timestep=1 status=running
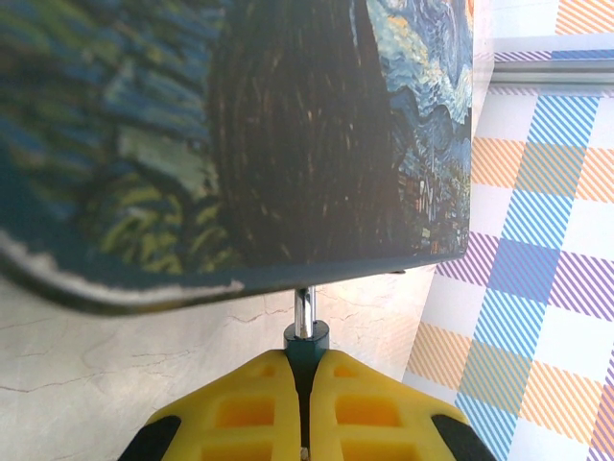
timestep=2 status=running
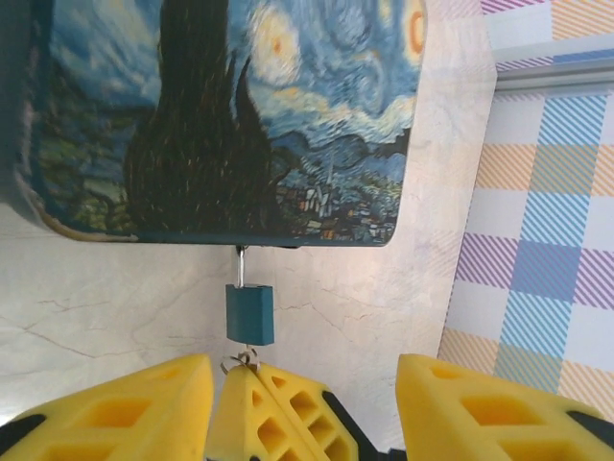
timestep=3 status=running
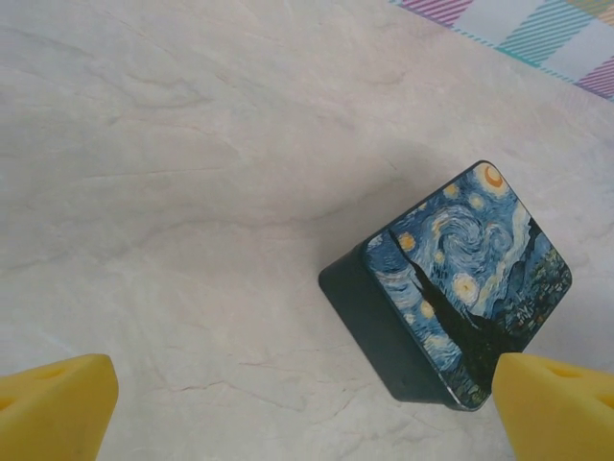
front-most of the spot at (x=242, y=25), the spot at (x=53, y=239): The spot at (x=53, y=239).
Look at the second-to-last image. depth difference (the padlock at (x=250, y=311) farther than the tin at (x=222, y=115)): 5.4 cm.
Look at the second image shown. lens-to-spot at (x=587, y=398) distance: 51.6 cm.
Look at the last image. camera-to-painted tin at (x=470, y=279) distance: 27.0 cm.
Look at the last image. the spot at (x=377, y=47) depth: 44.5 cm.
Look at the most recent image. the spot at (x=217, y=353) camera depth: 26.1 cm.
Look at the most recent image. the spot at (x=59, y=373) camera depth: 7.9 cm.
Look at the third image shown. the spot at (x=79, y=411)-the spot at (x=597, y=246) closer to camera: The spot at (x=79, y=411).
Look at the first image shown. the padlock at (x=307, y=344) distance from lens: 8.5 cm.
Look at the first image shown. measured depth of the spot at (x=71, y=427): 13.1 cm.
